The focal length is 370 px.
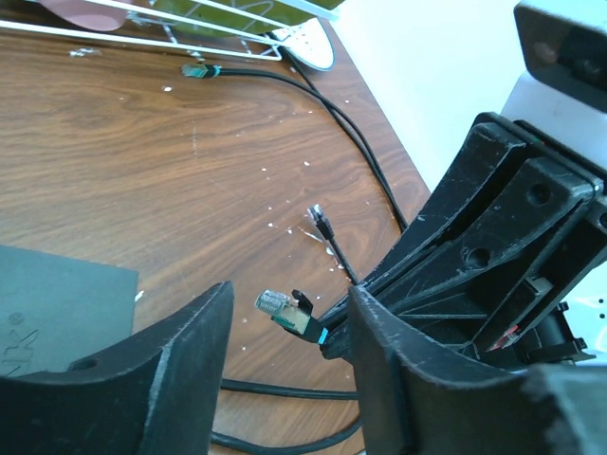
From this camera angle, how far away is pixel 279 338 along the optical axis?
0.31 metres

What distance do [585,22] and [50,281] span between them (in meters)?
0.25

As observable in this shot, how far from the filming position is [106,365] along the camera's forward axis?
0.07 metres

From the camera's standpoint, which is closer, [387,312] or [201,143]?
[387,312]

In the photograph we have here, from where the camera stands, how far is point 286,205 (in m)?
0.40

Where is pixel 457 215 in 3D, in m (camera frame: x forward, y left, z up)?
(0.159, -0.064, 0.006)

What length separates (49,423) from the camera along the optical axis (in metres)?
0.04

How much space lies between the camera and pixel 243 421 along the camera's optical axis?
0.26m

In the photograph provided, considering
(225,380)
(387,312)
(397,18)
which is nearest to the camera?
(387,312)

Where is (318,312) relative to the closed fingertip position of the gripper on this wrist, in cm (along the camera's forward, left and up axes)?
(21.1, -1.6, -5.5)

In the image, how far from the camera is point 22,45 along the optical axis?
0.26 m

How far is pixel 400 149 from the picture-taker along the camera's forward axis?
0.74 m

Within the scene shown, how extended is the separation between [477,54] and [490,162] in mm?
677

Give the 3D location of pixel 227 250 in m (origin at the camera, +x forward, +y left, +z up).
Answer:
(0.313, 0.070, -0.017)

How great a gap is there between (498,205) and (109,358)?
142 millimetres

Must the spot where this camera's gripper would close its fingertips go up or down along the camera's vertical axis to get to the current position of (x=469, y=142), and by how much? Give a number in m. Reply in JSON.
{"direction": "up", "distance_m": 0.063}

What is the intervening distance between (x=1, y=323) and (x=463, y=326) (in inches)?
8.69

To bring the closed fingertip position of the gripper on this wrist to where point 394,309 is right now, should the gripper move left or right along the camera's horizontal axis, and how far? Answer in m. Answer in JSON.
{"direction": "right", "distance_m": 0.045}

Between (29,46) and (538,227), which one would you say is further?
(29,46)

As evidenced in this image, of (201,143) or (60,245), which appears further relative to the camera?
(201,143)

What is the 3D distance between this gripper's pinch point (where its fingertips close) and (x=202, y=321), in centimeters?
5.2

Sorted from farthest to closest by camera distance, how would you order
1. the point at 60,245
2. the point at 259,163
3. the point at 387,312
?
the point at 259,163
the point at 60,245
the point at 387,312

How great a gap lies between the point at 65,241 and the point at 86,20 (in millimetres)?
173

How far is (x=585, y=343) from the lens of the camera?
43.4 centimetres

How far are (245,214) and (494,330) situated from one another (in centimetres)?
23.5

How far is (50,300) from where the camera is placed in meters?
0.19

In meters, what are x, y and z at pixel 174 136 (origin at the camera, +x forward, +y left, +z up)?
(0.325, 0.120, 0.083)
